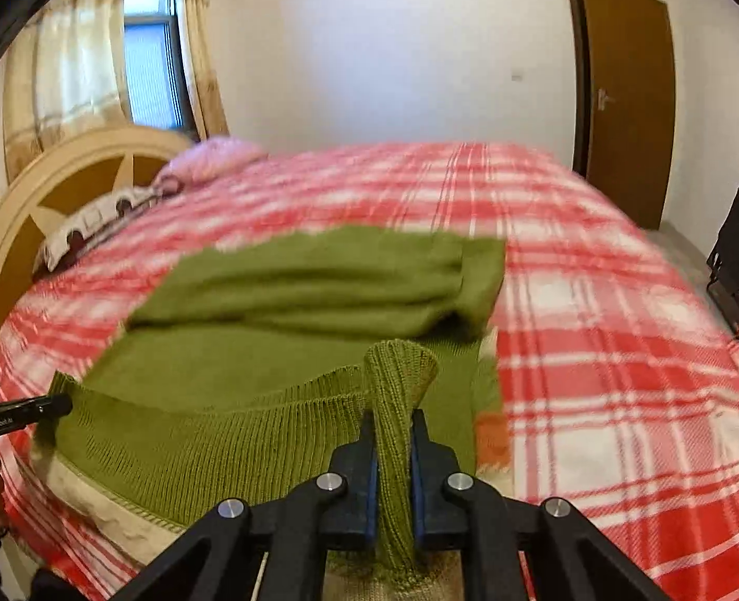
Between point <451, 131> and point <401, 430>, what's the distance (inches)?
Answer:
91.4
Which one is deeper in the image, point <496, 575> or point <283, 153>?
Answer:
point <283, 153>
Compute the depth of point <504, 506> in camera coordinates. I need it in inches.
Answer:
2.3
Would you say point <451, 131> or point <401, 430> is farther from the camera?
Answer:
point <451, 131>
